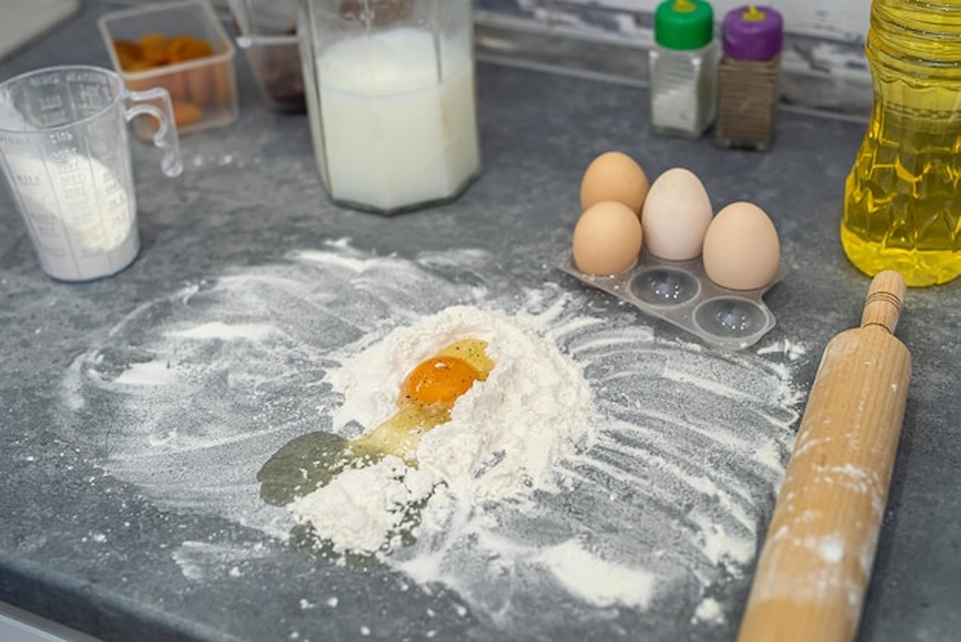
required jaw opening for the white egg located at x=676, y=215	1.7 in
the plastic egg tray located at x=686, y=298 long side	5.4 in
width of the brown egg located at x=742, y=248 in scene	1.8 in
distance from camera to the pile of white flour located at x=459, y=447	37.7 in
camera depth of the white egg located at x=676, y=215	42.0 in
